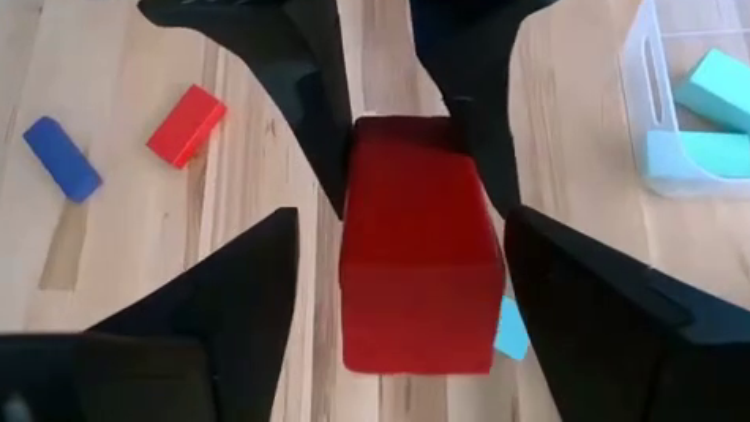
For the red block seen at (x=422, y=269) versus the teal cube seen at (x=727, y=92) in the camera frame, the vertical direction is down.
If the robot picked up the teal cube seen at (x=727, y=92), it would carry it to the red block seen at (x=422, y=269) by moving it to the left in the frame.
the red block seen at (x=422, y=269) is the destination; in depth from the camera, the teal cube seen at (x=727, y=92) goes closer
